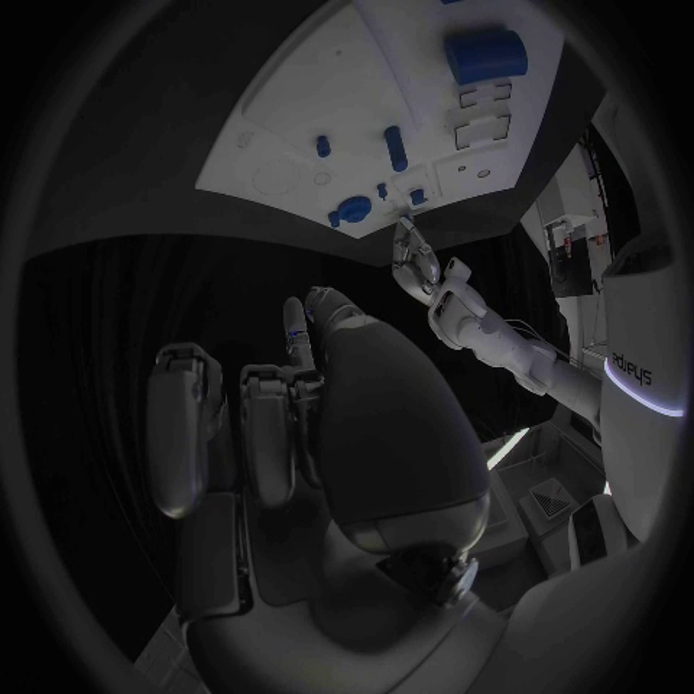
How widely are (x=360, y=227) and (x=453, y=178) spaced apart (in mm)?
228

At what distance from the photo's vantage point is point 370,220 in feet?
1.296

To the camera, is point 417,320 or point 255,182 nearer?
point 255,182

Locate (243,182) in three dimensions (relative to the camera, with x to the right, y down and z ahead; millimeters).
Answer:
(-125, -167, 194)

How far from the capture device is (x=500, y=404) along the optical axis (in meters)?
1.011

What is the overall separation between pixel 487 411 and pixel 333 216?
1.317m

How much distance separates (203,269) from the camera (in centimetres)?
60.3

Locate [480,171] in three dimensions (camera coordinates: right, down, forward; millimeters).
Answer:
(221, -223, 212)

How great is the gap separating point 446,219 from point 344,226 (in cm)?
27.3

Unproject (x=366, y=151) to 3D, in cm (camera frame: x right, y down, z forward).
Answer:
(2.8, -17.9, 17.7)

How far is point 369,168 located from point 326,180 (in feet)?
0.204

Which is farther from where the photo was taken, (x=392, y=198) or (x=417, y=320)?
(x=417, y=320)

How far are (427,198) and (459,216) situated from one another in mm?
182

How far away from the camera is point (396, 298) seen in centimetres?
106.4

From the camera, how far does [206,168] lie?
5.82 inches

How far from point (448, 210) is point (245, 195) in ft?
1.409

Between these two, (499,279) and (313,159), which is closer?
(313,159)

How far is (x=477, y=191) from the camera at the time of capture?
0.280 metres

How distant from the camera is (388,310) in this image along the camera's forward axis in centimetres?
107.8

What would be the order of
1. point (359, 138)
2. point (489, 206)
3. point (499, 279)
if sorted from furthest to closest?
1. point (499, 279)
2. point (489, 206)
3. point (359, 138)

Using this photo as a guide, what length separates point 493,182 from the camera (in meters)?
0.240

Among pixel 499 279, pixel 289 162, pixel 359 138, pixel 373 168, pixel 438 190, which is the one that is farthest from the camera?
pixel 499 279

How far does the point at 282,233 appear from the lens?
37.3 centimetres
